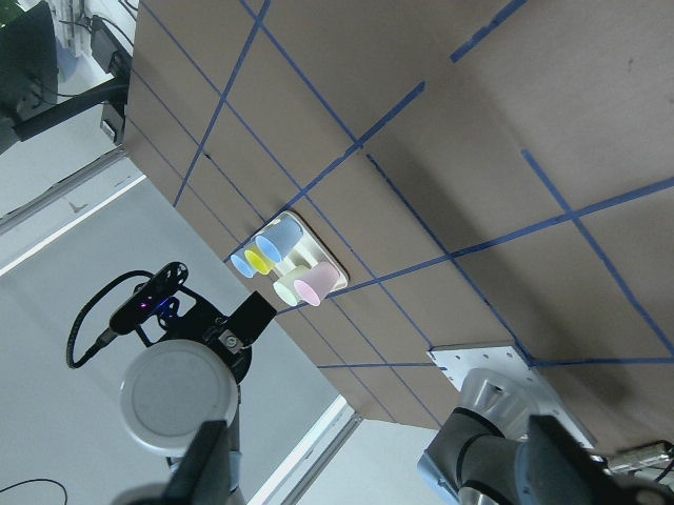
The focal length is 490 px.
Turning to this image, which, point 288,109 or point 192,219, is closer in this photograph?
point 288,109

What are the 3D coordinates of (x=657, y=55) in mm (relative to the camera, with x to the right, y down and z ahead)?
(288, -180, 438)

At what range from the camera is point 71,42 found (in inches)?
51.23

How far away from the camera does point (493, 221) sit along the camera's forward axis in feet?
2.295

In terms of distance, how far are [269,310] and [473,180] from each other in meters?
0.350

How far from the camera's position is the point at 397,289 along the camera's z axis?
99.4 cm

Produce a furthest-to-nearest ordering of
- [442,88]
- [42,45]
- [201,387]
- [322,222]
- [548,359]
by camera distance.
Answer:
[42,45]
[322,222]
[548,359]
[442,88]
[201,387]

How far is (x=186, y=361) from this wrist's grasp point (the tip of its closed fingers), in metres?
0.296

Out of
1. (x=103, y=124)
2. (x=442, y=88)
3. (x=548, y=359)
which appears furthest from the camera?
(x=103, y=124)

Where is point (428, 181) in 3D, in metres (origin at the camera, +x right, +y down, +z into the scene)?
(0.134, -0.110, 0.733)

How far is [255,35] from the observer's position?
30.17 inches

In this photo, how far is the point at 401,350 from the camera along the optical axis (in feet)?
3.821

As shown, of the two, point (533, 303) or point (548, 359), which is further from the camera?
point (548, 359)

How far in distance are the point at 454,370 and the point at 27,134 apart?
47.02 inches

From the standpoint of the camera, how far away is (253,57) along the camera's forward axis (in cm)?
80.5

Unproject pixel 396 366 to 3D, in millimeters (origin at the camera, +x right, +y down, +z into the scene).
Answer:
(147, 284, 1240)

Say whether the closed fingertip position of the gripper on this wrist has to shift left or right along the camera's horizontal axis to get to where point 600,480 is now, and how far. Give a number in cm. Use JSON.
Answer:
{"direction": "right", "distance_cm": 4.7}

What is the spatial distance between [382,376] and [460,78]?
92.4cm

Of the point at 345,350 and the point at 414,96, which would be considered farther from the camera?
the point at 345,350

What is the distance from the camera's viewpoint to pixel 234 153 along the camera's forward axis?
3.472 ft

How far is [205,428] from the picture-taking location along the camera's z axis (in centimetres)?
14.2

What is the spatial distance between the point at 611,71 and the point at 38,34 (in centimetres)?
119.7

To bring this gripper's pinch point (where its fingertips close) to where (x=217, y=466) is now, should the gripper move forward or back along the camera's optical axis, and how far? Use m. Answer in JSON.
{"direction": "back", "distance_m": 0.028}

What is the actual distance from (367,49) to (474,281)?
0.405m

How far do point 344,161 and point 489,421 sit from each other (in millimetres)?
538

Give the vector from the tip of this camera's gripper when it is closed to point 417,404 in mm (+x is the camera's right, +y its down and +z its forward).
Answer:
(198, 341, 1140)

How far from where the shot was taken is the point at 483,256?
0.761 m
